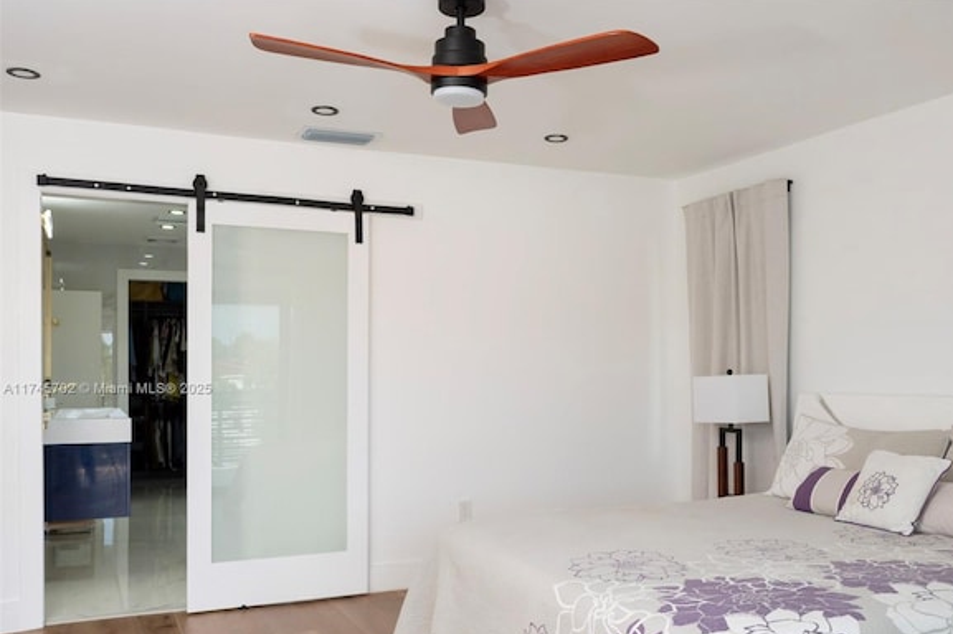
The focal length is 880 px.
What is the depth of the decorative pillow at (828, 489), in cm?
367.2
